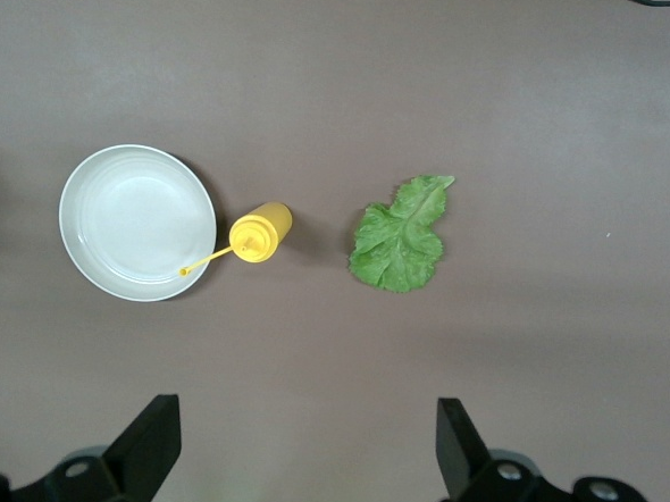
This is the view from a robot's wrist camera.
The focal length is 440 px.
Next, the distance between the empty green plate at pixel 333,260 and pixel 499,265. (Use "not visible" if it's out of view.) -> not visible
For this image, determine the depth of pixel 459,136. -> Approx. 0.543 m
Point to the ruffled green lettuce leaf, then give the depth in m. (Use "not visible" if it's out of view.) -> 400,234, 0.555 m
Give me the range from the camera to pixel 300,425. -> Approx. 0.631 m
